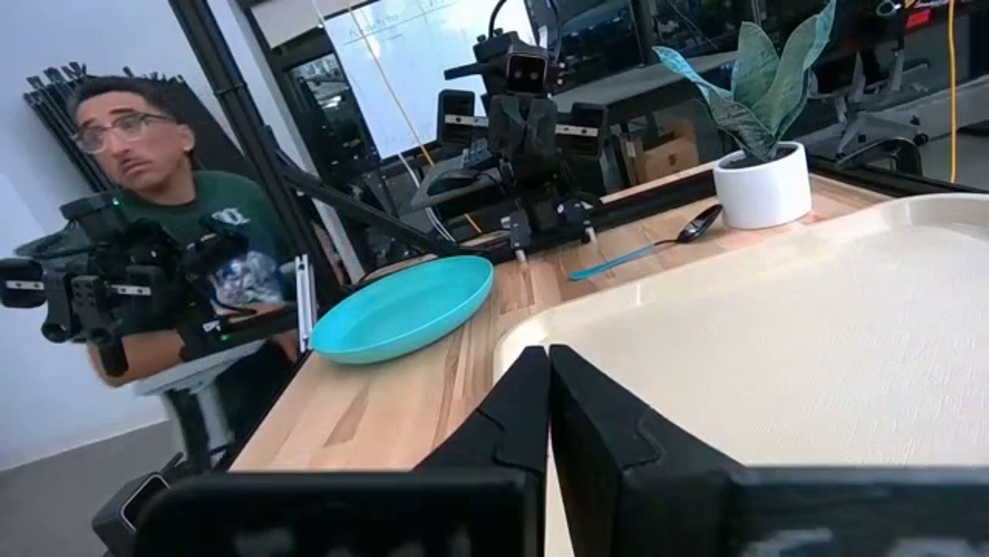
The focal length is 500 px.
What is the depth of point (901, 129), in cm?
290.7
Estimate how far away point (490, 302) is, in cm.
63.0
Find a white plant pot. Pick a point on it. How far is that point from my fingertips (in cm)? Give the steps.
Where the fingertips would meet: pixel (555, 363), depth ≈ 10.9 cm
White plant pot: pixel (764, 192), depth ≈ 55.0 cm
Forward = object depth - fingertip depth = 55.0 - 10.9 = 44.1 cm
Right of the fingertips ≈ 27.3 cm
Down from the fingertips ≈ -11.3 cm
Distance = sqrt(forward^2 + right^2 + down^2) = sqrt(44.1^2 + 27.3^2 + (-11.3)^2) = 53.1 cm
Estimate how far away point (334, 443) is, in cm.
45.1
